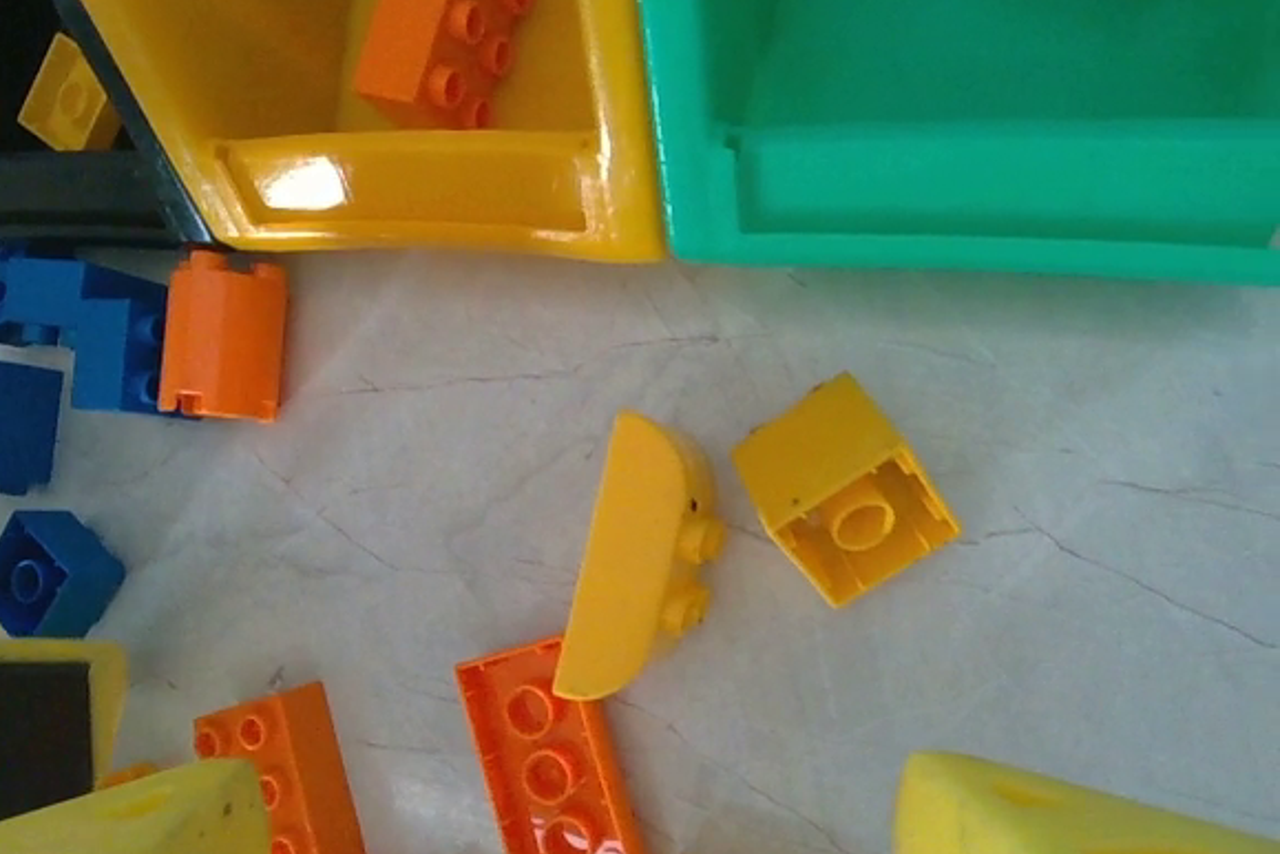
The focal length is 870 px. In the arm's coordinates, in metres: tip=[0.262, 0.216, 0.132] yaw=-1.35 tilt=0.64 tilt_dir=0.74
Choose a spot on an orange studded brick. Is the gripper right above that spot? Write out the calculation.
Orange studded brick: pixel (452, 29)
Where the gripper would land: (750, 664)
Gap right in the image ≈ -0.059 m
Gap up in the image ≈ 0.149 m
Image right, in the arm's axes = (cos(yaw), sin(yaw)) = (cos(-1.35), sin(-1.35)) = (0.219, -0.976)
Image up, in the arm's axes = (-sin(yaw), cos(yaw)) = (0.976, 0.219)
Move = gap right × image right + gap up × image up = -0.059 × (0.219, -0.976) + 0.149 × (0.976, 0.219) = (0.133, 0.090) m
New position = tip + move = (0.262, 0.216) + (0.133, 0.090) = (0.395, 0.306) m
Length of the move = √(0.133² + 0.090²) = 0.161 m
Lined up (within 0.02 m)? 0.161 ≥ 0.02, so no
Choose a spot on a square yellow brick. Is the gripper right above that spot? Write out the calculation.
Square yellow brick: pixel (845, 490)
Where the gripper would land: (750, 664)
Gap right in the image ≈ 0.024 m
Gap up in the image ≈ 0.039 m
Image right, in the arm's axes = (cos(yaw), sin(yaw)) = (cos(-1.35), sin(-1.35)) = (0.219, -0.976)
Image up, in the arm's axes = (-sin(yaw), cos(yaw)) = (0.976, 0.219)
Move = gap right × image right + gap up × image up = 0.024 × (0.219, -0.976) + 0.039 × (0.976, 0.219) = (0.043, -0.015) m
New position = tip + move = (0.262, 0.216) + (0.043, -0.015) = (0.305, 0.201) m
Length of the move = √(0.043² + (-0.015)²) = 0.046 m
Lined up (within 0.02 m)? 0.046 ≥ 0.02, so no
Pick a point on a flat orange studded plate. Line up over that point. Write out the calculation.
Flat orange studded plate: pixel (553, 777)
Where the gripper would land: (750, 664)
Gap right in the image ≈ -0.047 m
Gap up in the image ≈ -0.028 m
Image right, in the arm's axes = (cos(yaw), sin(yaw)) = (cos(-1.35), sin(-1.35)) = (0.219, -0.976)
Image up, in the arm's axes = (-sin(yaw), cos(yaw)) = (0.976, 0.219)
Move = gap right × image right + gap up × image up = -0.047 × (0.219, -0.976) + (-0.028) × (0.976, 0.219) = (-0.038, 0.040) m
New position = tip + move = (0.262, 0.216) + (-0.038, 0.040) = (0.224, 0.256) m
Length of the move = √((-0.038)² + 0.040²) = 0.055 m
Lined up to begin with (within 0.02 m)? 0.055 ≥ 0.02, so no
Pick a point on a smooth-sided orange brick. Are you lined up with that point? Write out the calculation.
Smooth-sided orange brick: pixel (219, 332)
Where the gripper would land: (750, 664)
Gap right in the image ≈ -0.132 m
Gap up in the image ≈ 0.086 m
Image right, in the arm's axes = (cos(yaw), sin(yaw)) = (cos(-1.35), sin(-1.35)) = (0.219, -0.976)
Image up, in the arm's axes = (-sin(yaw), cos(yaw)) = (0.976, 0.219)
Move = gap right × image right + gap up × image up = -0.132 × (0.219, -0.976) + 0.086 × (0.976, 0.219) = (0.055, 0.148) m
New position = tip + move = (0.262, 0.216) + (0.055, 0.148) = (0.317, 0.364) m
Length of the move = √(0.055² + 0.148²) = 0.158 m
Lined up (within 0.02 m)? 0.158 ≥ 0.02, so no
